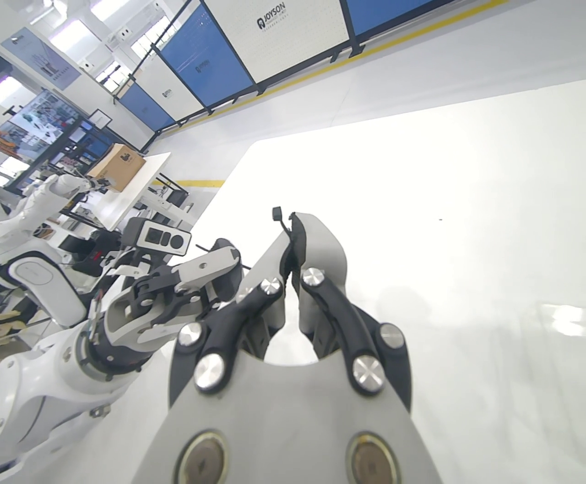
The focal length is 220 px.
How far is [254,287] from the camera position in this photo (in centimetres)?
8.4

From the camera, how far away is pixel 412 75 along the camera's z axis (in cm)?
143.9

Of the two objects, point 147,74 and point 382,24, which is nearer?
point 382,24

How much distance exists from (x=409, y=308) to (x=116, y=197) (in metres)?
1.95

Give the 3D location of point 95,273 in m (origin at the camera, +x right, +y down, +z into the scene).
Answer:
(-2.378, 0.482, 2.387)

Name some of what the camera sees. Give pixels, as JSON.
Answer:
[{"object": "zip tie", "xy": [278, 215]}]

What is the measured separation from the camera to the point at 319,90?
2.00m

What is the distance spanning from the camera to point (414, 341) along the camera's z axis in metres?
0.21

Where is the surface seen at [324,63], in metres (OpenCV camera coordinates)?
(0.297, -1.833, 2.236)

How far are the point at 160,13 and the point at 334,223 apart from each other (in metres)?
5.56

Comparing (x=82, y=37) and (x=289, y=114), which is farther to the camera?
(x=82, y=37)

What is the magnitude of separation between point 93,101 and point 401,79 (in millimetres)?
5419

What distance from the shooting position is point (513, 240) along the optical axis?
0.709ft

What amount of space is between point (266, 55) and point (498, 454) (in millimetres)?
3281

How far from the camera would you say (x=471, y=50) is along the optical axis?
127.6 cm

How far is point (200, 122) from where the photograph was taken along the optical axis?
354.5 cm

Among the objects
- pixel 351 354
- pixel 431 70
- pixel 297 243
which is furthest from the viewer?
pixel 431 70

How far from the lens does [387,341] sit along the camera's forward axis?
70mm
